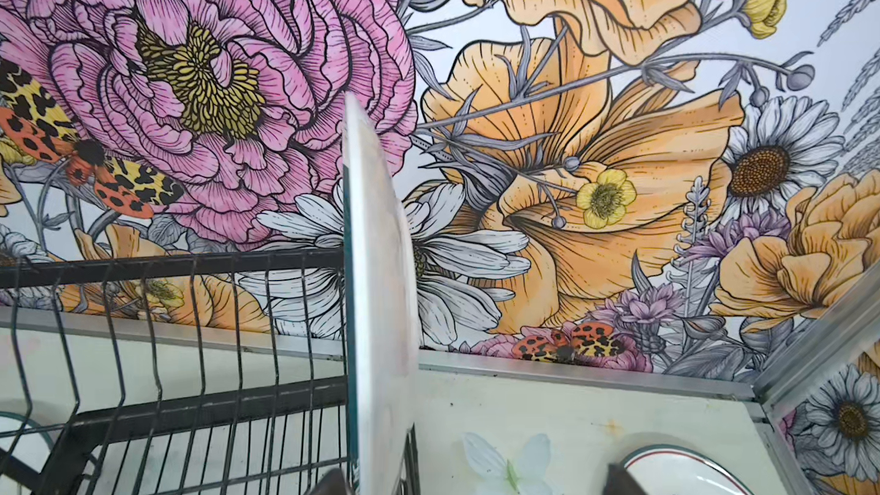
Estimate the camera's range to the teal-rimmed plate near (378, 310). Give it in inches. Format: JSON

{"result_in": 5}

In this picture, the teal-rimmed plate near (378, 310) is left of the gripper or right? Format: JSON

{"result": "left"}

